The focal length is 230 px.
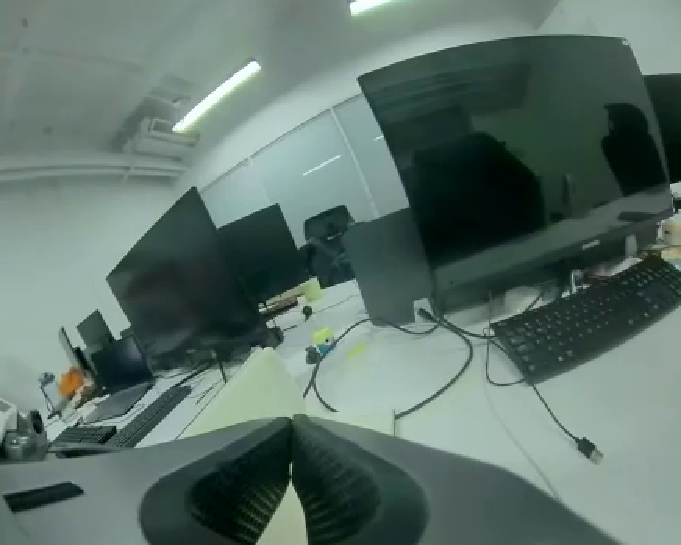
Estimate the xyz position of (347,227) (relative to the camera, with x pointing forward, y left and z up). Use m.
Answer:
(1.646, -0.052, 0.309)

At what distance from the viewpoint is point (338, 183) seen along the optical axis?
3030 millimetres

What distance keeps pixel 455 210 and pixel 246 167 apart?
350.0cm

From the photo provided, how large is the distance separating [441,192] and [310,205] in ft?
9.68

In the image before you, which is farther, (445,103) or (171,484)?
(445,103)

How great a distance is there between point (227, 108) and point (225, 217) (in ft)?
5.58

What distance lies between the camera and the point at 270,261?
1007 mm

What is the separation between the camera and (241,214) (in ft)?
10.95

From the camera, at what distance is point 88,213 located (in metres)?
1.93

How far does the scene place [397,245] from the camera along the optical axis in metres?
0.52

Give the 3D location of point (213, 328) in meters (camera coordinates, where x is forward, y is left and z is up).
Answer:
(0.539, 0.323, -0.143)

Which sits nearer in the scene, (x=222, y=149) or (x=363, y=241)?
(x=363, y=241)

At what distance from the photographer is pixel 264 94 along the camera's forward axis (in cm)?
286.9

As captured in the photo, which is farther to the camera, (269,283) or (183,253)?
(269,283)

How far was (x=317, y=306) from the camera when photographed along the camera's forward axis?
3.262 ft

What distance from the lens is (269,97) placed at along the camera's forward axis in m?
2.88

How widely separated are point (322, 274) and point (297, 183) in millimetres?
1956

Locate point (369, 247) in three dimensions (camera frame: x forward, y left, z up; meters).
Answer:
(0.534, -0.064, 0.055)

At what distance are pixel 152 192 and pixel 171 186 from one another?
457 millimetres

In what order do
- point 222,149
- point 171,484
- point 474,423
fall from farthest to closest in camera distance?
point 222,149 → point 474,423 → point 171,484

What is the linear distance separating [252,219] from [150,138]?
3060 millimetres

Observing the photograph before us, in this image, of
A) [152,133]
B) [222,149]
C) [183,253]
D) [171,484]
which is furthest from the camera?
[222,149]

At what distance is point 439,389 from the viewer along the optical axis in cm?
33.2
